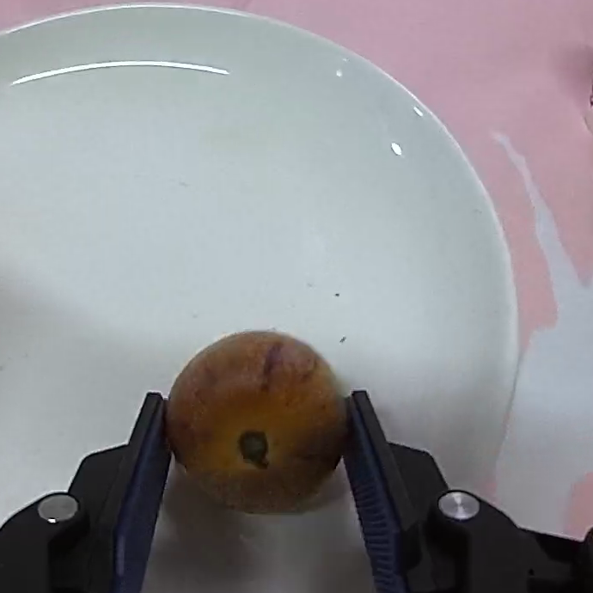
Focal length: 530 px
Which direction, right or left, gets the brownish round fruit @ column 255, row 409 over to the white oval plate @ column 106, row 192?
left

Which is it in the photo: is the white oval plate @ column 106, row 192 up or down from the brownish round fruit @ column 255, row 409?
up

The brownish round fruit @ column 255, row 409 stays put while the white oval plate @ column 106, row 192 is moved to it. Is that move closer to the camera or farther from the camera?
closer

